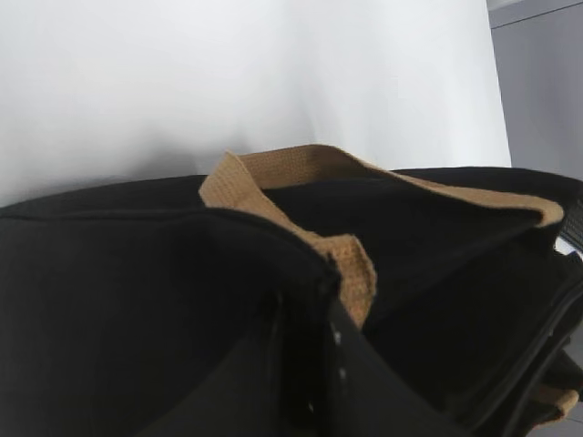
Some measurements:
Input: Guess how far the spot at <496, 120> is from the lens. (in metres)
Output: ~0.531 metres
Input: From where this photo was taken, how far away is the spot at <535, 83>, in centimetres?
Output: ~75.6 centimetres
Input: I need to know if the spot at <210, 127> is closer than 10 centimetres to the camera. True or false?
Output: false
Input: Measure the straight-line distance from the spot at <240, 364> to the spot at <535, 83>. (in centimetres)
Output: ~82.5 centimetres
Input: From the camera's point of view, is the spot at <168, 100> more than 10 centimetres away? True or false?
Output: true
